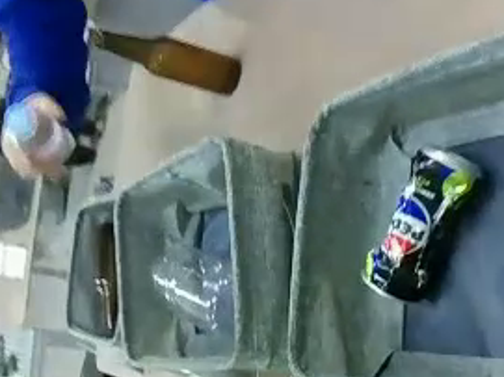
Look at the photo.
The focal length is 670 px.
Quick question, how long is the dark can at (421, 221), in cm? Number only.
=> 11.3
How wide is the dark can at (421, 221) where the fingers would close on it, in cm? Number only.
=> 4.8
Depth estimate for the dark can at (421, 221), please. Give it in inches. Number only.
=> 18.5
